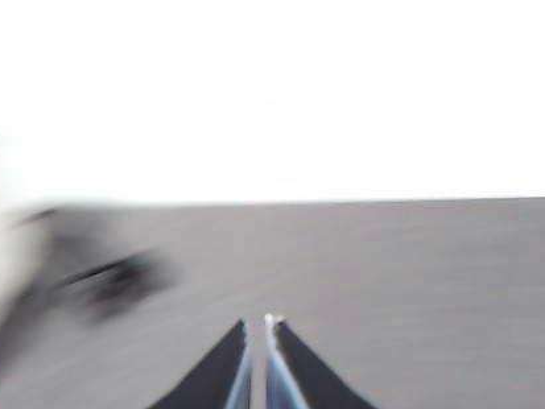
distance from camera to point 326,182 (m): 0.78
distance from camera to point 145,314 (m): 0.60
distance from camera to point 20,341 (m): 0.57
distance from camera to point 136,380 (m): 0.52
distance from camera to point 197,141 (m): 0.77
distance from camera to point 432,232 (m): 0.71
